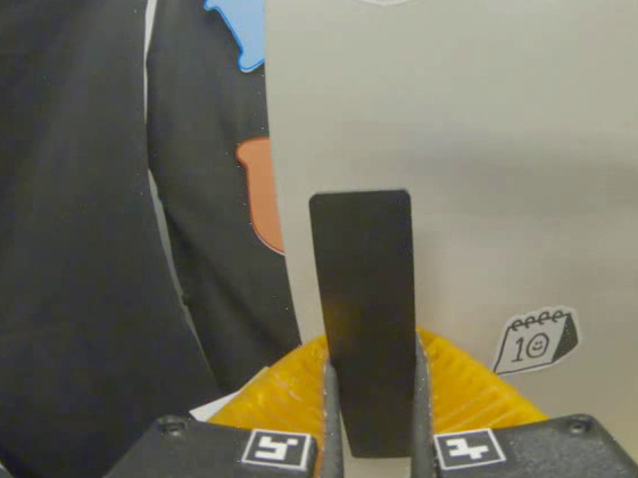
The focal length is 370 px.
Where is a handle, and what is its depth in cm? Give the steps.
Pixel: (362, 311)
Endpoints: (324, 327), (415, 322)
Span in the image = √((415 − 324)² + (327 − 322)²) = 91 px
True span ≈ 3.1 cm
Depth = focal length × true span / span in the image = 370 × 3.1 / 91 = 12.6 cm
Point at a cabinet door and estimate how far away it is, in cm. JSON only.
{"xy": [543, 151], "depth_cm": 15.7}
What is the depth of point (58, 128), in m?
0.621
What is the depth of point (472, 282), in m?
0.170
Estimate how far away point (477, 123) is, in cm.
15.8
